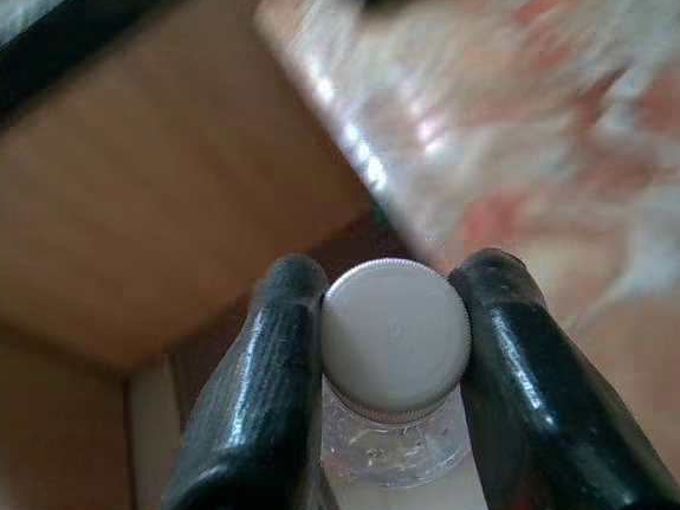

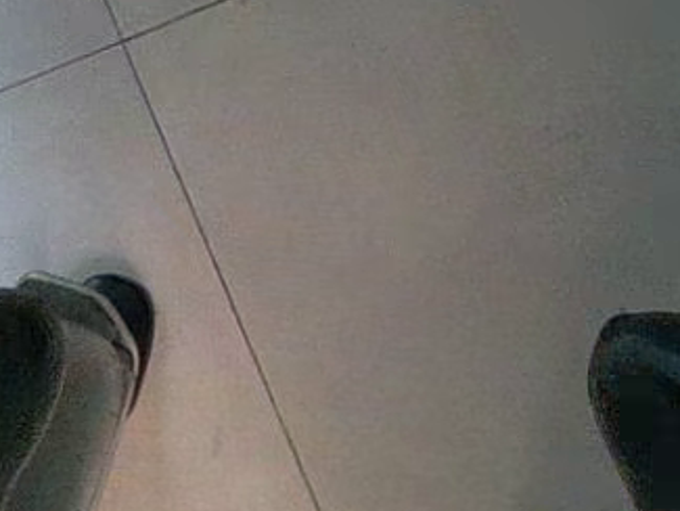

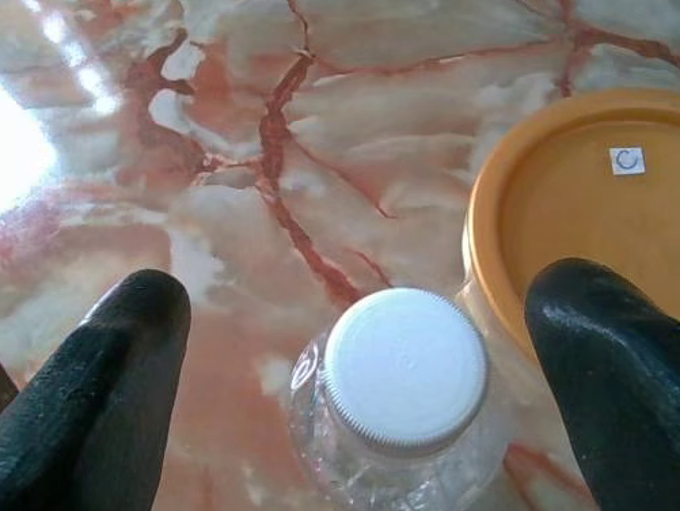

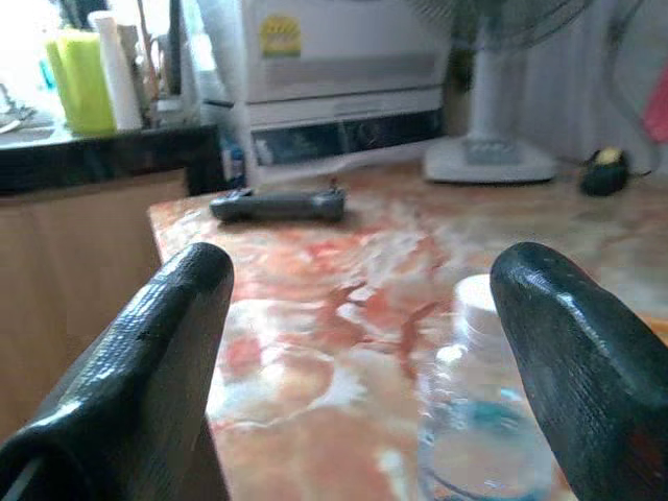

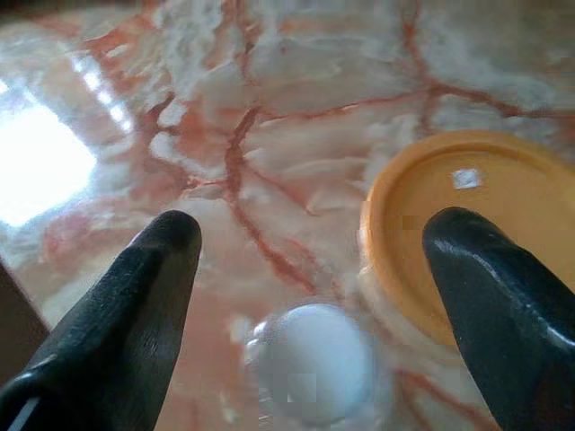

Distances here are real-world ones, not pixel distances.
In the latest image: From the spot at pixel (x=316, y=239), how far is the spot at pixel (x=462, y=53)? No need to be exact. I get 220 millimeters.
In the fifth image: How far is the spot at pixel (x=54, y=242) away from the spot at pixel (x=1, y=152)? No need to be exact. Around 115 millimeters.
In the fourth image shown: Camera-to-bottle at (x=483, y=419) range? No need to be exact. The camera is 147 millimeters from the bottle at (x=483, y=419).
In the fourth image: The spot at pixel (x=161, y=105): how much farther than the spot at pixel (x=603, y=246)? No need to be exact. 526 millimeters, approximately.
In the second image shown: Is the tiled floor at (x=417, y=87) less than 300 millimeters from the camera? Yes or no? no
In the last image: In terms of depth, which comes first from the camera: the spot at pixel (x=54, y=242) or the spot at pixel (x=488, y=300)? Looks like the spot at pixel (x=488, y=300).
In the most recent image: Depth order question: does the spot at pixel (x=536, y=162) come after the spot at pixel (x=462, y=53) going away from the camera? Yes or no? no
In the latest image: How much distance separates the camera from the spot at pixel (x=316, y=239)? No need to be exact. It's roughly 244 millimeters from the lens.
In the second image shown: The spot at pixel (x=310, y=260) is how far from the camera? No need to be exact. The camera is 618 millimeters from the spot at pixel (x=310, y=260).
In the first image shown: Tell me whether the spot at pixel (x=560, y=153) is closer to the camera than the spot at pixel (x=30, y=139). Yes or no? yes
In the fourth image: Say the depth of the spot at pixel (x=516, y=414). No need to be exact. It's 146 millimeters away.
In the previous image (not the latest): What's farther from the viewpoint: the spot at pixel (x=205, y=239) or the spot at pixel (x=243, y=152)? The spot at pixel (x=243, y=152).
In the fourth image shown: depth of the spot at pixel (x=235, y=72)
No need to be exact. Around 953 millimeters.
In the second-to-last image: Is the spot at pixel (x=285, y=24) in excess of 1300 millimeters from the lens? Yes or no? no
